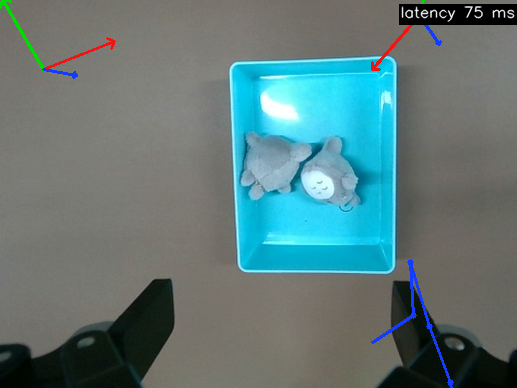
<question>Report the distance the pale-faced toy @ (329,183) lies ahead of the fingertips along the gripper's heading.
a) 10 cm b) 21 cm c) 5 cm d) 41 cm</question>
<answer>d) 41 cm</answer>
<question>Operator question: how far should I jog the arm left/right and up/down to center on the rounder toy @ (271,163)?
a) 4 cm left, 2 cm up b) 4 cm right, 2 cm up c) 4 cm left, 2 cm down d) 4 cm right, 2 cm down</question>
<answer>a) 4 cm left, 2 cm up</answer>
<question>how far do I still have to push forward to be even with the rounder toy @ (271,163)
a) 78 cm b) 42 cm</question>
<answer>b) 42 cm</answer>
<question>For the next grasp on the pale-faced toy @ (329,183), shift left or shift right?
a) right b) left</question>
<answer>a) right</answer>
